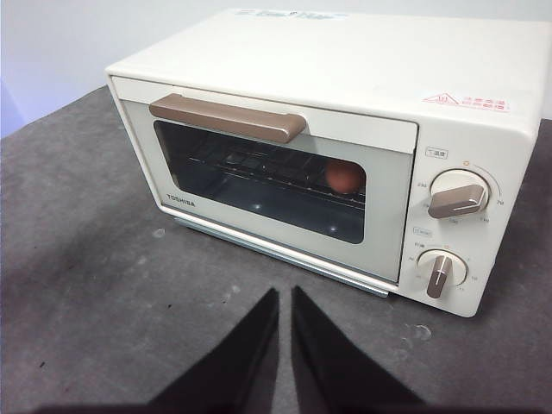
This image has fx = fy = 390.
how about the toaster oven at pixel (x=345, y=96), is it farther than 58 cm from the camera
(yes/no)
No
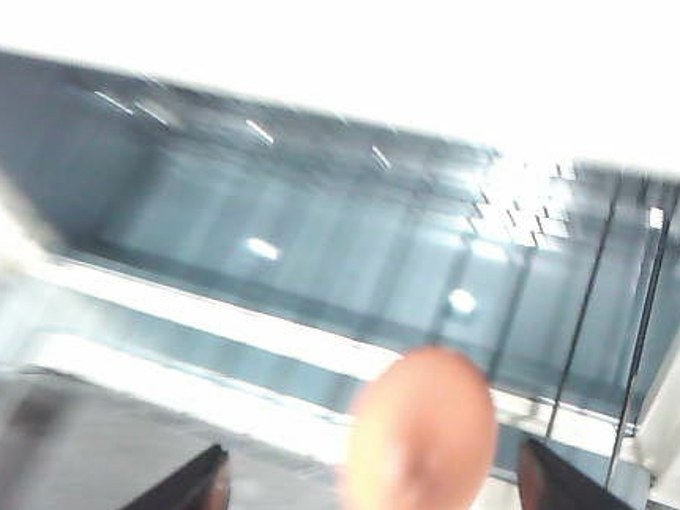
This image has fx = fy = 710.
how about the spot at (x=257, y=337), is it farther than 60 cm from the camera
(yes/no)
No
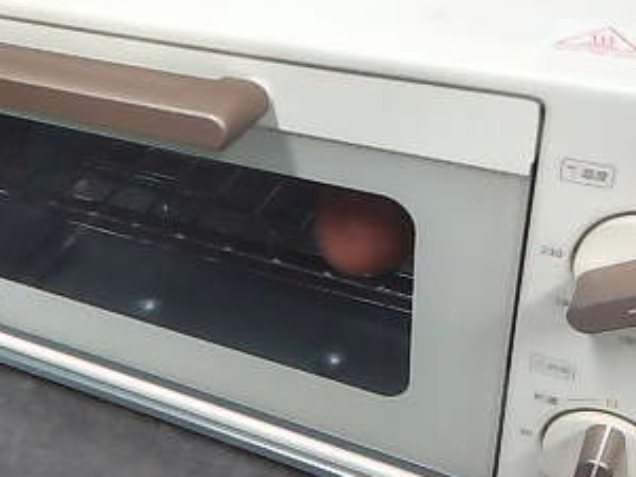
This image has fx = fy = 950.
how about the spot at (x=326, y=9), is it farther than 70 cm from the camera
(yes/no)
No
